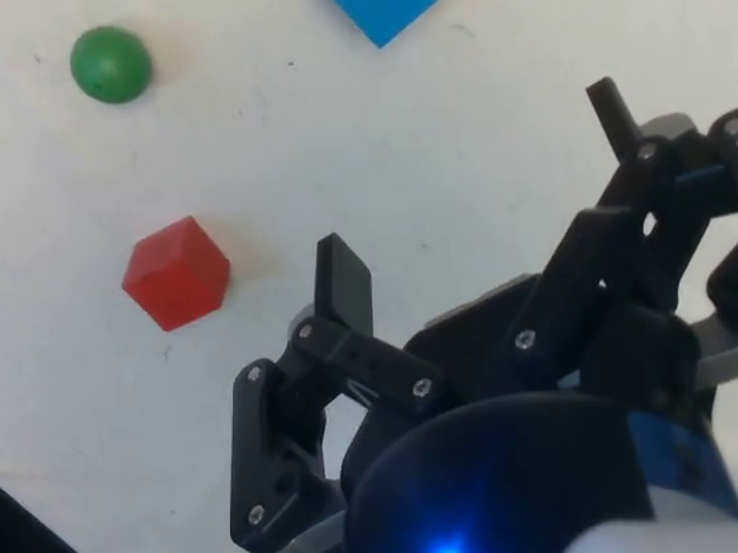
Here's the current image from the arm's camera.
the red cube at column 178, row 273 camera depth (meters) = 0.537
est. distance the spot at pixel column 36, row 354 to the spot at pixel column 216, row 92 (meters) = 0.281
depth diff the spot at pixel column 65, row 469 - the spot at pixel column 216, row 92 (meters) = 0.226
the spot at pixel column 302, row 112 camera range (meters) = 0.523
